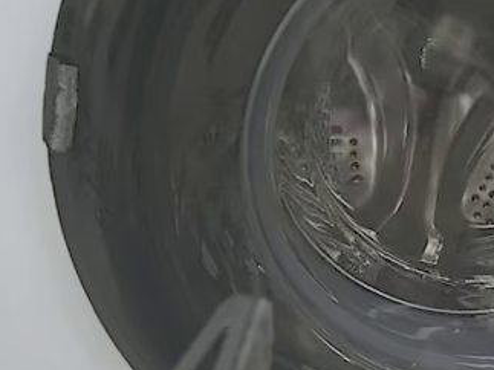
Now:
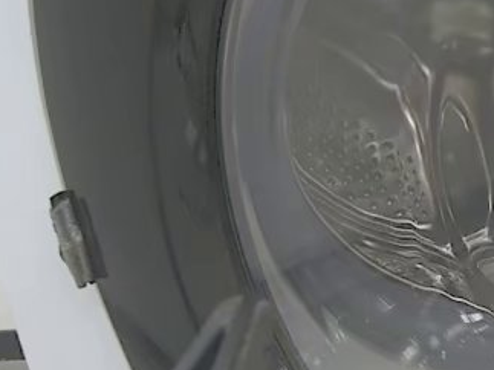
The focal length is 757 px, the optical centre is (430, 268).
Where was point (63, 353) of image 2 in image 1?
out of view
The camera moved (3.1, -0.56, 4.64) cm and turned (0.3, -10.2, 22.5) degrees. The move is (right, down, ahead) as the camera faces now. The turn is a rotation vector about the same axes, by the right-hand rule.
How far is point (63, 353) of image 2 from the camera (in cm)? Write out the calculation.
Match in image 1: out of view, so can't triangulate
Depth ≈ 42.7 cm
